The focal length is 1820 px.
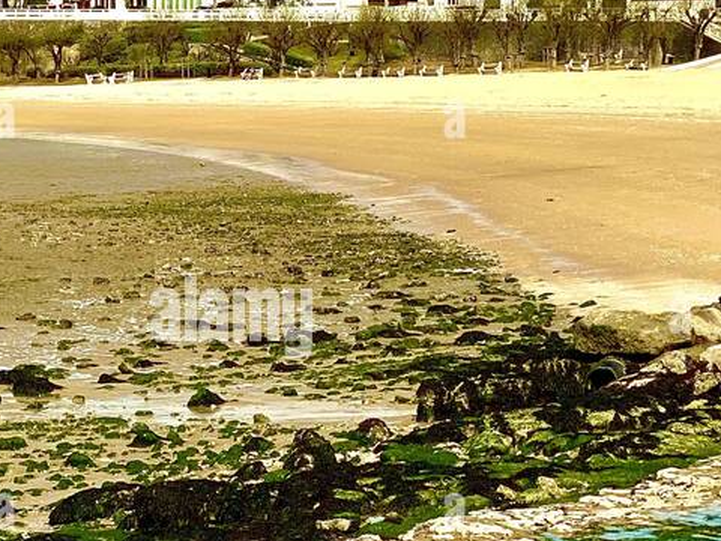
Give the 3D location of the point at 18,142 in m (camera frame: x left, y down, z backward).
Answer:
(9.07, -3.42, -48.08)

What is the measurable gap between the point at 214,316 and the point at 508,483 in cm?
712

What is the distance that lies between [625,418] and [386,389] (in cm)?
221

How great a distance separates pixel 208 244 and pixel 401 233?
2.92 m

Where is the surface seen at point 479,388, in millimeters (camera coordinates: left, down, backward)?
(-925, 918, -14197)

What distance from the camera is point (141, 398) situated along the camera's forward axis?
14052 millimetres

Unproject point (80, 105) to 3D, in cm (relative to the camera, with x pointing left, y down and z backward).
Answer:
(1098, -645, -7122)

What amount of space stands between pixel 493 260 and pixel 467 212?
580 cm

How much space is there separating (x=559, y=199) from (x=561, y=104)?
110 feet

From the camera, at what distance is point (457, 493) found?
36.2 feet

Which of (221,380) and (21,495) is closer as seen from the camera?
(21,495)

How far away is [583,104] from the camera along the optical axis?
61.6 metres

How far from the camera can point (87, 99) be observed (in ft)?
251

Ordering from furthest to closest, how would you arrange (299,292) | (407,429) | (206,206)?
(206,206)
(299,292)
(407,429)

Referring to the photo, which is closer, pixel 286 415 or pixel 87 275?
pixel 286 415

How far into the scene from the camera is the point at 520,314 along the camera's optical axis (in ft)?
59.7

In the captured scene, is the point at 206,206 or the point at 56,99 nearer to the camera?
the point at 206,206

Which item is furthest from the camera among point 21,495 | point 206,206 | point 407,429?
point 206,206

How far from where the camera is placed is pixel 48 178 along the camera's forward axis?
35162 mm

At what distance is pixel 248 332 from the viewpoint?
56.1 feet

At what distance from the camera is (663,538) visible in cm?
1004

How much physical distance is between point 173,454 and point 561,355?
4.76 m

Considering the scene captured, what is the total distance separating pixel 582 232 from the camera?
24921 millimetres
